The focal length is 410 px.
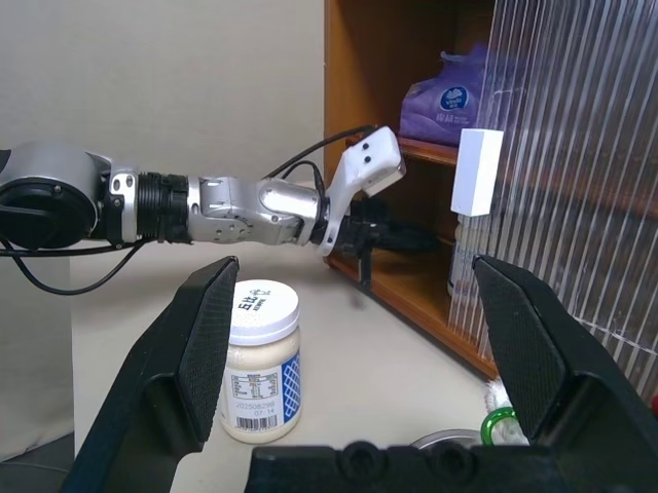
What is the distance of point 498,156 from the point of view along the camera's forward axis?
0.890 ft

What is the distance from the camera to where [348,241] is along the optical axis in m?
0.369

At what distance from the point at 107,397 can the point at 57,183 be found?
0.261 metres

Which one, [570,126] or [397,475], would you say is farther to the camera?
[570,126]

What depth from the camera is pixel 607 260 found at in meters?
0.231

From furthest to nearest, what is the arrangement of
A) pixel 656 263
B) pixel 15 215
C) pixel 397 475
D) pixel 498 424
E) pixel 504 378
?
pixel 15 215, pixel 656 263, pixel 498 424, pixel 504 378, pixel 397 475

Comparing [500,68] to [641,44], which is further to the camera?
[500,68]

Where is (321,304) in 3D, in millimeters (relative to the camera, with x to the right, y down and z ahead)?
(-2, 61, 426)

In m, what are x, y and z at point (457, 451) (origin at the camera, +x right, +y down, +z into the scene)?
(0.020, 0.031, 0.061)

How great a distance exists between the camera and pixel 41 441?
1033 mm

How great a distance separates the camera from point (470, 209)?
278 mm

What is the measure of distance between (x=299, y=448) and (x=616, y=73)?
0.815 ft

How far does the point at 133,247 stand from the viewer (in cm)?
34.6

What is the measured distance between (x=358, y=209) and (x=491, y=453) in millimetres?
321

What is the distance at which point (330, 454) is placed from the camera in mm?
61

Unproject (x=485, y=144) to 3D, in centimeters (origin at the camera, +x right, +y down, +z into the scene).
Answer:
(10.6, -6.6, 26.4)

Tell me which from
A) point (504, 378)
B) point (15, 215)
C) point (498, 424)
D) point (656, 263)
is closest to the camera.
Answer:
point (504, 378)

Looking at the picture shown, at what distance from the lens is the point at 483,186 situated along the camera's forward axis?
27.5 cm

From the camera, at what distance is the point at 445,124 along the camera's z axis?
0.365m

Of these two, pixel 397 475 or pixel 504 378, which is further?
pixel 504 378

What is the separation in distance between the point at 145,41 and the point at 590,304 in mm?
941

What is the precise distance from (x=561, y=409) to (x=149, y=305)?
0.408 m

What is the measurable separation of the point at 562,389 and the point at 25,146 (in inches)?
13.47
